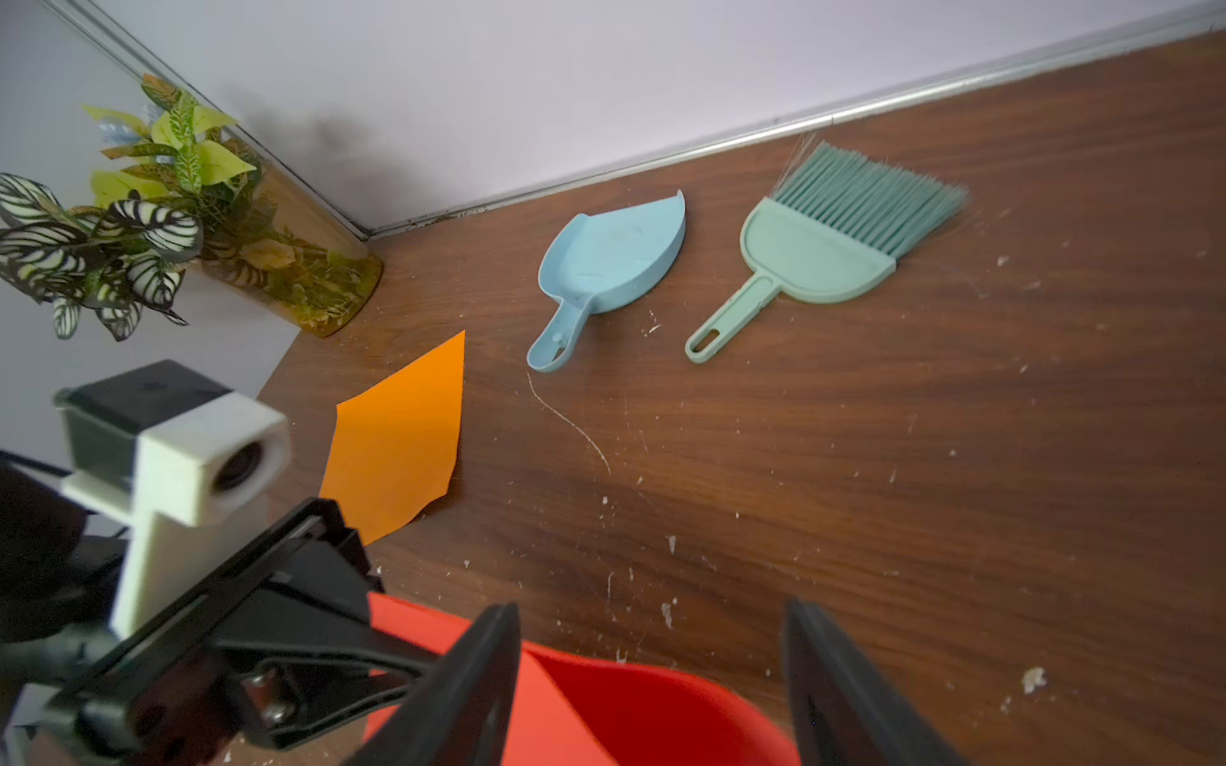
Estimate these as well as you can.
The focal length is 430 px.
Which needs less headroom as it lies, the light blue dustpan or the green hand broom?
The one that's less tall is the green hand broom.

